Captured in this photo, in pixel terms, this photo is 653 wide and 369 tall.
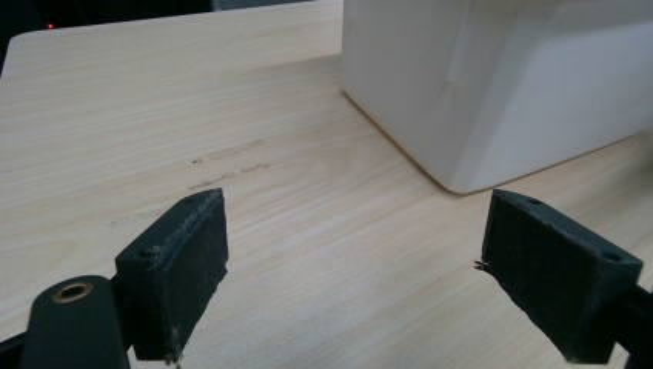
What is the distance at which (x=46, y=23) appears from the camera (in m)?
1.016

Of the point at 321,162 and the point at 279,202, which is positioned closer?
the point at 279,202

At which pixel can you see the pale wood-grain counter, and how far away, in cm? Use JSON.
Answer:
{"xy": [308, 254], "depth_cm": 18.5}

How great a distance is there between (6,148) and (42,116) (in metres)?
0.042

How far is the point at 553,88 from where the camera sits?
0.599ft

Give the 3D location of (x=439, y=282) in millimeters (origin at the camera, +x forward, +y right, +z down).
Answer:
(175, 59, 51)

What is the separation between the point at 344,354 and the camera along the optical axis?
148 mm

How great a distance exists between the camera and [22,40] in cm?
36.5

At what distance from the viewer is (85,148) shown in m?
0.241

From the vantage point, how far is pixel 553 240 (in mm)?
75

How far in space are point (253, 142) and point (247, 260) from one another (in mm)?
105

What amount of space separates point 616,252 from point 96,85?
0.375 m

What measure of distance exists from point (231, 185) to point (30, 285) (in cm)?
11.3

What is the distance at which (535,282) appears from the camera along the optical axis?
81 millimetres

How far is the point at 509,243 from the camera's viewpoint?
90mm

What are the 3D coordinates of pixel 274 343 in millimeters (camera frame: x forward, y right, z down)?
(150, -23, 72)

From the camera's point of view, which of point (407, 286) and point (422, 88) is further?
point (422, 88)

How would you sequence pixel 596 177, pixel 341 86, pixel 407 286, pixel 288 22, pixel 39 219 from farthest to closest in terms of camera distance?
pixel 288 22 > pixel 341 86 > pixel 596 177 > pixel 39 219 > pixel 407 286
